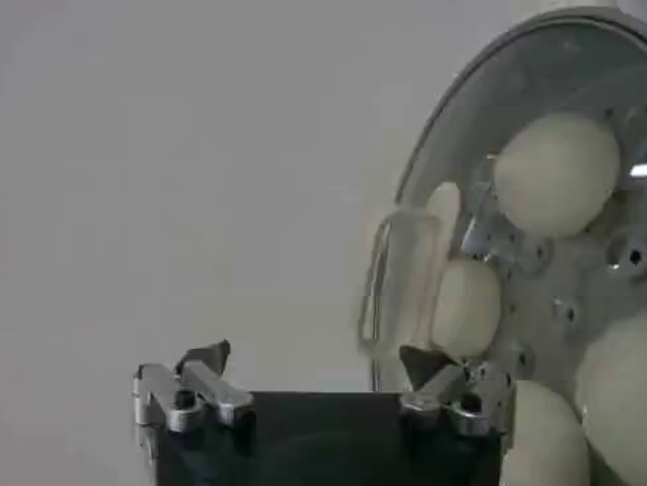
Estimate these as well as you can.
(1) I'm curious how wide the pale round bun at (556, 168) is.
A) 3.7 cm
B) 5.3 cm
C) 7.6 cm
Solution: C
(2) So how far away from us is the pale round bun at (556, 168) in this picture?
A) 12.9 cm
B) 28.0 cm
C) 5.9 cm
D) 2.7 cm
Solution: B
